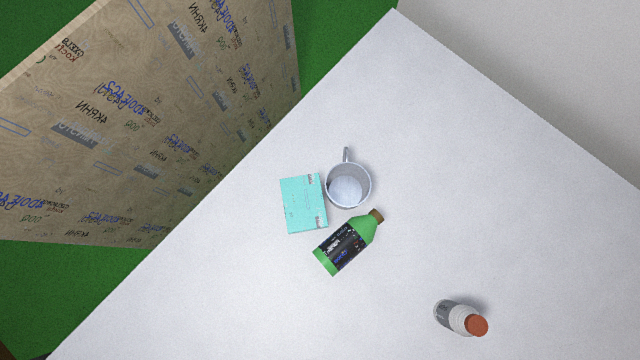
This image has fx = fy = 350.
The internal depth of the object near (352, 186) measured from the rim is 7 centimetres.
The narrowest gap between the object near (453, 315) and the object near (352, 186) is 22 centimetres.
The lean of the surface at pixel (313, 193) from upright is 90 degrees.
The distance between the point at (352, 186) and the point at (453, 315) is 28 centimetres.
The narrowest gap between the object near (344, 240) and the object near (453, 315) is 16 centimetres.
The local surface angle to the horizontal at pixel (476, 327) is 1 degree.
